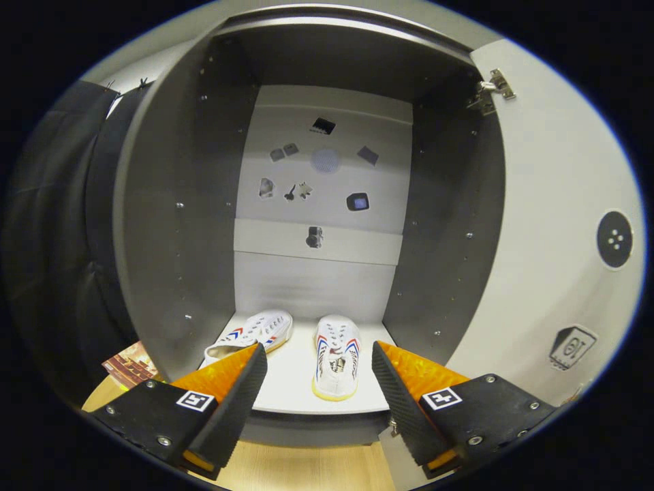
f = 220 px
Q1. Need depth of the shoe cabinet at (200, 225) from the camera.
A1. 0.283 m

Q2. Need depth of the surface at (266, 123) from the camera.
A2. 0.398 m

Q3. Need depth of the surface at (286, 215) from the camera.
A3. 0.434 m

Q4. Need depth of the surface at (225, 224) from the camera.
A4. 0.377 m

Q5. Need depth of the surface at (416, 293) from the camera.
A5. 0.358 m

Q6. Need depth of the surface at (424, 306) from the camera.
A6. 0.326 m

